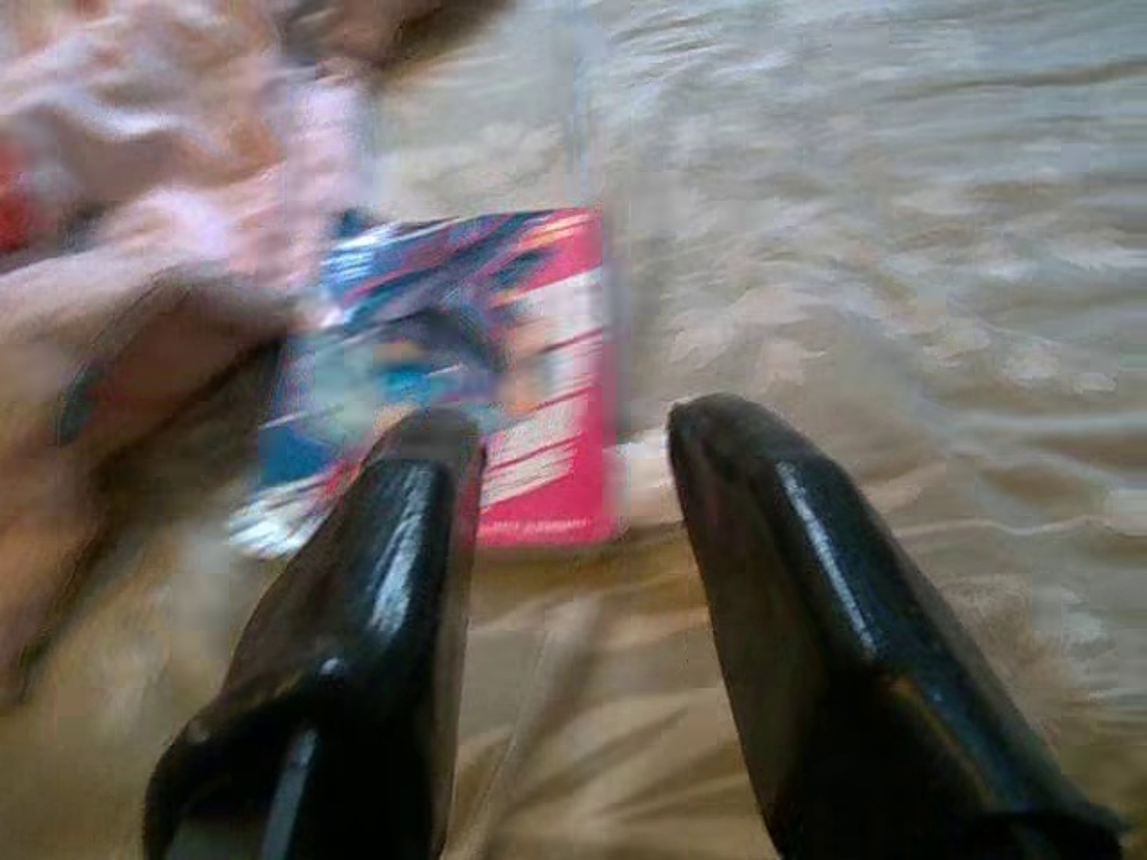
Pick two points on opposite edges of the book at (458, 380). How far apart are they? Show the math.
True size ≈ 15.5 cm
Edge pixels: (276, 385), (613, 376)
Apparent size = √((613 - 276)² + (385 - 376)²) = 337 px
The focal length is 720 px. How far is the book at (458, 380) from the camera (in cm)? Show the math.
Depth = focal length · true size / apparent size = 720 · 15.5 / 337 = 33.1 cm
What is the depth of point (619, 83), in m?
0.500
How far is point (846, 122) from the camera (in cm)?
43.7
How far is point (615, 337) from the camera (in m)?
0.344
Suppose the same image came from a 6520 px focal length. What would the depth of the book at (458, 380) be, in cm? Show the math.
Depth = focal length · true size / apparent size = 6520 · 15.5 / 337 = 299.9 cm
